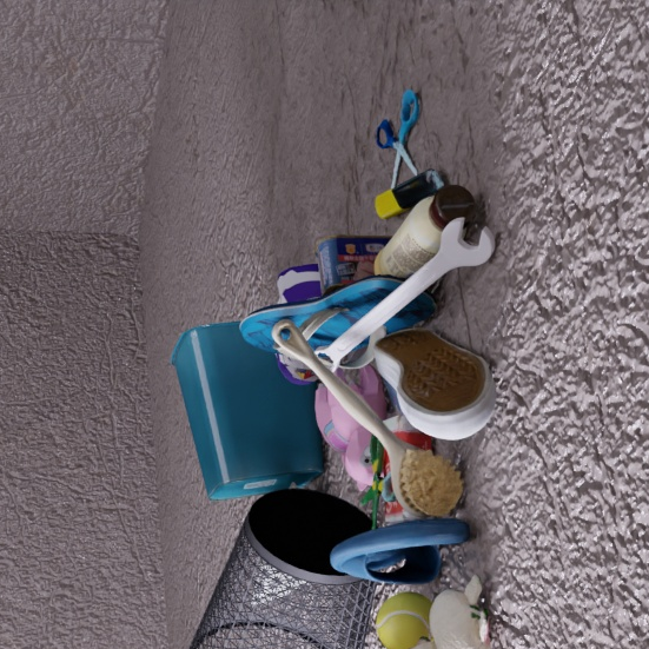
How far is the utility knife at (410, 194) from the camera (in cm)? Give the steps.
Opposite edges: (376, 211), (443, 176)
True size across the view ≈ 8.1 cm
Size in the image = √((443 − 376)² + (211 − 176)²) = 76 px
Focal length ≈ 1080 px
Depth = focal length × true size ÷ size in the image = 1080 × 8.1 ÷ 76 = 115.1 cm
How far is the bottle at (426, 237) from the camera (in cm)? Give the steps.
Opposite edges: (373, 273), (470, 192)
True size across the view ≈ 12.2 cm
Size in the image = √((470 − 373)² + (273 − 192)²) = 126 px
Depth = focal length × true size ÷ size in the image = 1080 × 12.2 ÷ 126 = 104.6 cm
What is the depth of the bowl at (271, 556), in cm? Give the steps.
Opposite edges: (260, 497), (275, 598)
True size across the view ≈ 13.8 cm
Size in the image = √((275 − 260)² + (598 − 497)²) = 102 px
Depth = focal length × true size ÷ size in the image = 1080 × 13.8 ÷ 102 = 146.1 cm
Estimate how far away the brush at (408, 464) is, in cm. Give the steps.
Opposite edges: (270, 332), (461, 500)
True size across the view ≈ 25.2 cm
Size in the image = √((461 − 270)² + (500 − 332)²) = 254 px
Depth = focal length × true size ÷ size in the image = 1080 × 25.2 ÷ 254 = 107.1 cm
